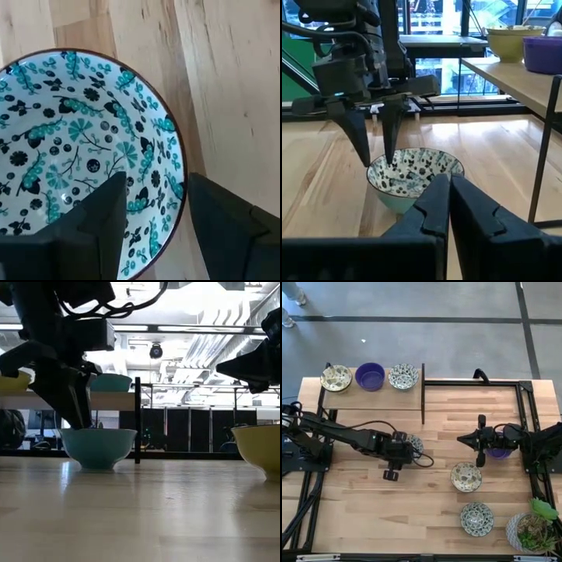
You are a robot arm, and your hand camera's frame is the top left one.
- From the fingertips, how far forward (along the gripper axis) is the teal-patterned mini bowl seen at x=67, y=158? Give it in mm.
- Something like 54 mm.
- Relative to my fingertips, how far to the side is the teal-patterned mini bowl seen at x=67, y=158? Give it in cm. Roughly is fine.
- 6 cm left to line up with the teal-patterned mini bowl seen at x=67, y=158.
